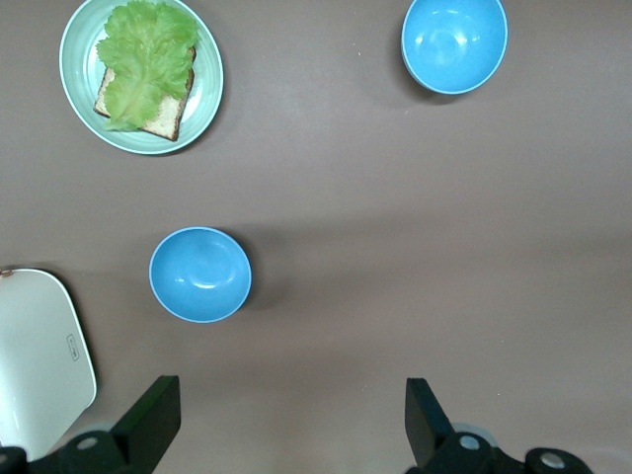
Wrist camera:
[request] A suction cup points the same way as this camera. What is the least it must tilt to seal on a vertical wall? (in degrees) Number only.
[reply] 77
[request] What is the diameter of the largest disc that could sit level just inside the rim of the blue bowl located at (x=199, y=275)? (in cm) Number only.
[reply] 12
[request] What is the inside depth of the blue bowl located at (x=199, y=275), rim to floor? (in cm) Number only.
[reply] 4
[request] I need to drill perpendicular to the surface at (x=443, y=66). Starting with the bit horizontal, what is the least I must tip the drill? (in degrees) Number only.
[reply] 83
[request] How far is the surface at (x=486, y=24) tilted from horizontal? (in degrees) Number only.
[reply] 42
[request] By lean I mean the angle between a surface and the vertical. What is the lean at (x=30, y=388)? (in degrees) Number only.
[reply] 3
